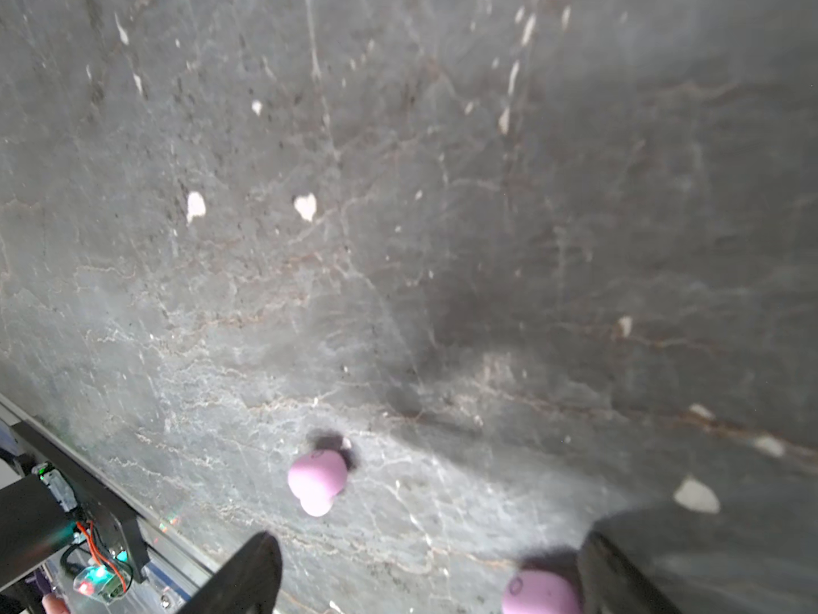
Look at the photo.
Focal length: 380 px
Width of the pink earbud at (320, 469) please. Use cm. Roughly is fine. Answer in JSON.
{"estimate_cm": 2}
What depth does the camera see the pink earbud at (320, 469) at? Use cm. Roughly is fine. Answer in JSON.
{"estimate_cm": 12}
